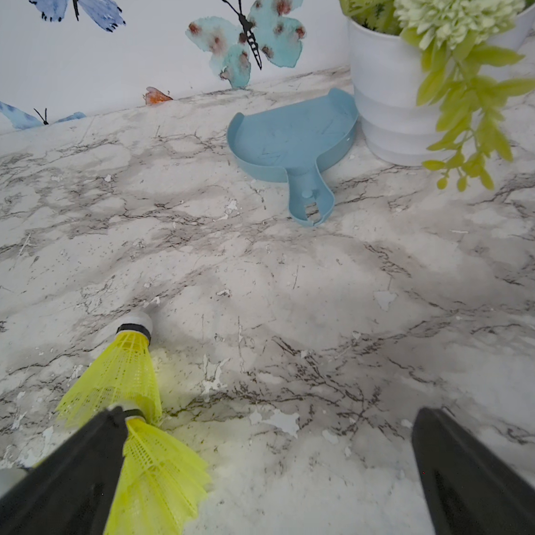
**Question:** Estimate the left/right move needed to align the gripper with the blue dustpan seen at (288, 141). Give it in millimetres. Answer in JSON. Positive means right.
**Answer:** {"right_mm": 27}

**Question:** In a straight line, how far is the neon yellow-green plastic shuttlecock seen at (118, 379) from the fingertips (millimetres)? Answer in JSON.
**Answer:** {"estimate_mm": 132}

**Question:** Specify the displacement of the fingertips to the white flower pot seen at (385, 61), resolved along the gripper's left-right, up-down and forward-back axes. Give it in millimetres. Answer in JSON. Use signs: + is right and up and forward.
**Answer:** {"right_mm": 85, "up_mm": 100, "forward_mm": 191}

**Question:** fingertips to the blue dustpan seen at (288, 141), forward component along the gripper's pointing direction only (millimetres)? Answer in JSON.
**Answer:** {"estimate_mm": 291}

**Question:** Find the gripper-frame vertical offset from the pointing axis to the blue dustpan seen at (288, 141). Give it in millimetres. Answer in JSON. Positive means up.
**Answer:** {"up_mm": 34}

